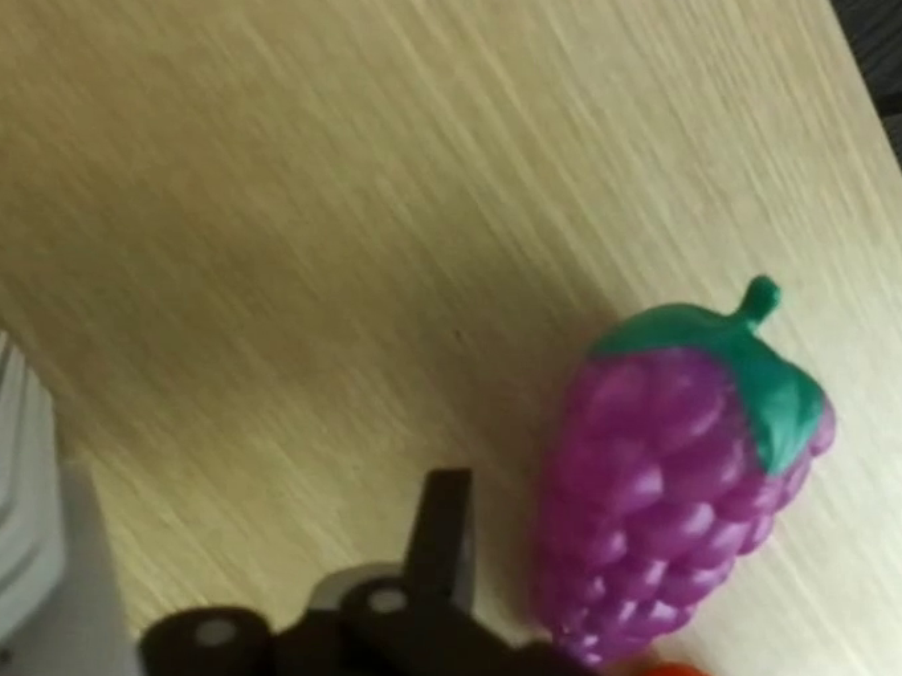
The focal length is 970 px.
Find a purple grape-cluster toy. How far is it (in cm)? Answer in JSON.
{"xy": [696, 434], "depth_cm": 16.4}
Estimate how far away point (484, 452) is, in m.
0.193
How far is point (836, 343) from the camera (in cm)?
23.1
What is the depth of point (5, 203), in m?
0.149
